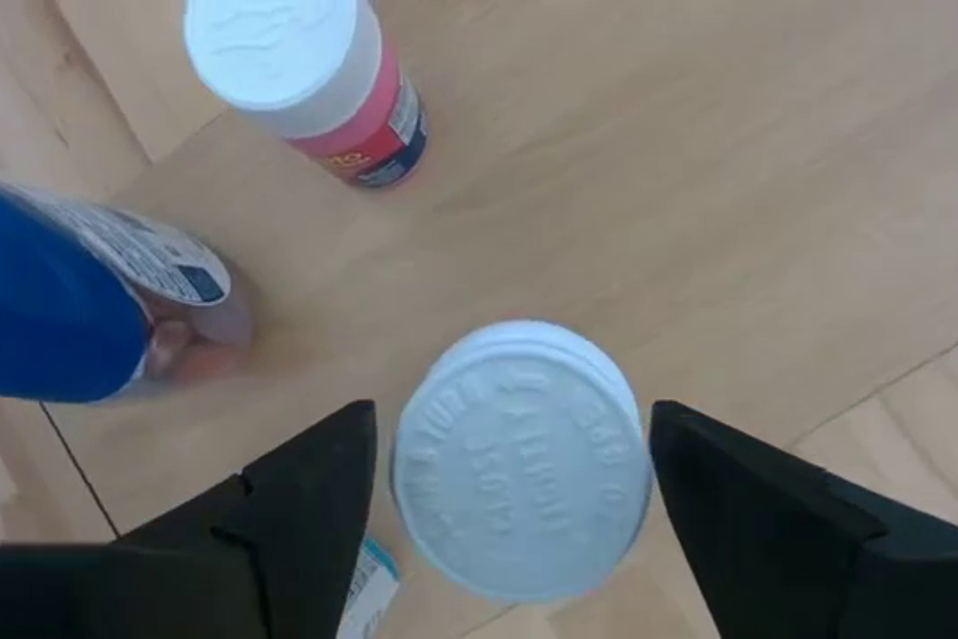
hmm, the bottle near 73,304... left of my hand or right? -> Left
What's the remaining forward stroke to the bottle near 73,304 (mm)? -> Roughly 21 millimeters
